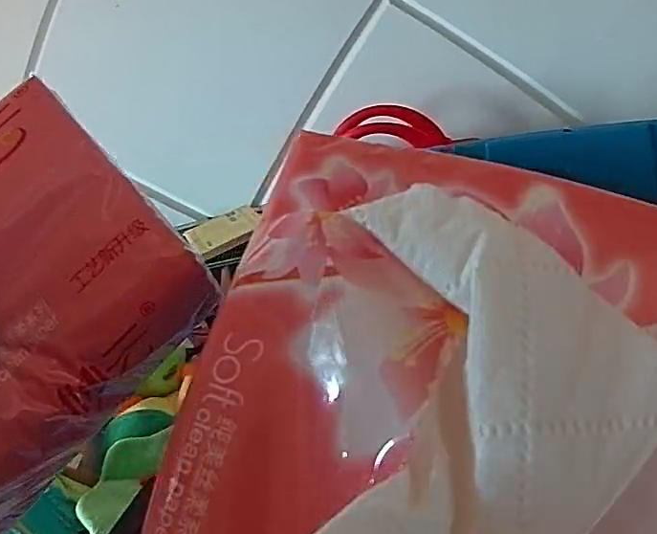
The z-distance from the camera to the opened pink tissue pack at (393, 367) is 74 millimetres.
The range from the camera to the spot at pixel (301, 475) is 76 millimetres.
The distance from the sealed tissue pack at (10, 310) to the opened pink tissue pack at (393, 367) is 101 millimetres.
